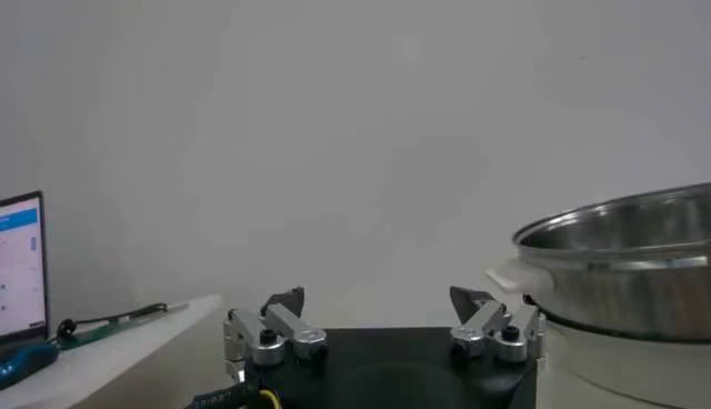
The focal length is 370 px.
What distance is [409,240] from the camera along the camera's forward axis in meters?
0.706

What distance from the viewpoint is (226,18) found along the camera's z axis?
72.6 centimetres

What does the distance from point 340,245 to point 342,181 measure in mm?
123

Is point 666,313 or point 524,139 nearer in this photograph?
point 666,313

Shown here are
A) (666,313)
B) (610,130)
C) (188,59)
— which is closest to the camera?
(666,313)

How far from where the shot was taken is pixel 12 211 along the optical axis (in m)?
0.640

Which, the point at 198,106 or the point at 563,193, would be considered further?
the point at 198,106

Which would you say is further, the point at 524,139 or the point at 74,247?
the point at 74,247

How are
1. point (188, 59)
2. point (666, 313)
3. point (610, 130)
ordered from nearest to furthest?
point (666, 313) < point (610, 130) < point (188, 59)

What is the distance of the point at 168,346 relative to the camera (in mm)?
760

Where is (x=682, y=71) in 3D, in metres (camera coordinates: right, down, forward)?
(0.581, -0.246, 0.646)

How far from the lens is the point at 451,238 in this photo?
0.698m

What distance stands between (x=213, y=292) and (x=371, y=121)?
0.466 meters

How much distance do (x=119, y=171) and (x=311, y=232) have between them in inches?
16.70

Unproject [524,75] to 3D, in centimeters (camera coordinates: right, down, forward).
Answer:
(31.5, -25.2, 67.8)

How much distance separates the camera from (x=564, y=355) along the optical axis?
1.135 feet

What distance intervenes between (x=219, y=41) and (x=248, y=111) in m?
0.153

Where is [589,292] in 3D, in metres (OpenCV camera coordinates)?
(0.196, 0.069, 0.306)

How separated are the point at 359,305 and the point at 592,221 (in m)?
0.423

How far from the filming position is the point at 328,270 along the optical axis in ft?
2.367

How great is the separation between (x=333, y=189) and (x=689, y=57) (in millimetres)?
675

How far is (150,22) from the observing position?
0.741 m

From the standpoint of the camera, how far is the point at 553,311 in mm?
348
